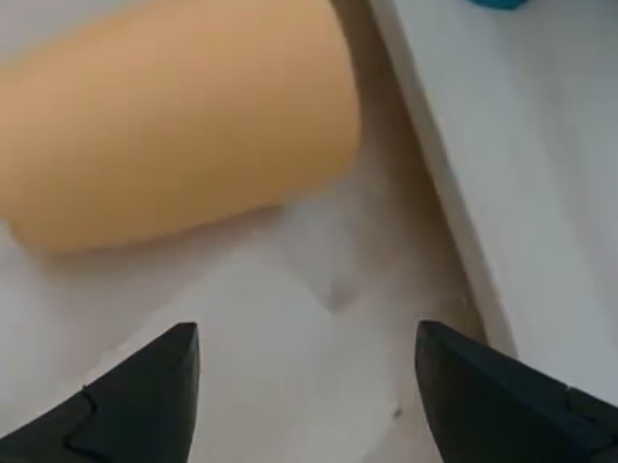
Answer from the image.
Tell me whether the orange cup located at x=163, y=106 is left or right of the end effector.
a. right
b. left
b
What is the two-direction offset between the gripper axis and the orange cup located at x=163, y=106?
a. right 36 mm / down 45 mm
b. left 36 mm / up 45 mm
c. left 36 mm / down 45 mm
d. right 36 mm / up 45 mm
b
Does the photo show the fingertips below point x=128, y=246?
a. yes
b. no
a
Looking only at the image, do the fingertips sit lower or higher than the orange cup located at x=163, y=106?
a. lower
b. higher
a
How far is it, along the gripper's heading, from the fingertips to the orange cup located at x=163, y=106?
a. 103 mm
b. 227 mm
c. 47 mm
c
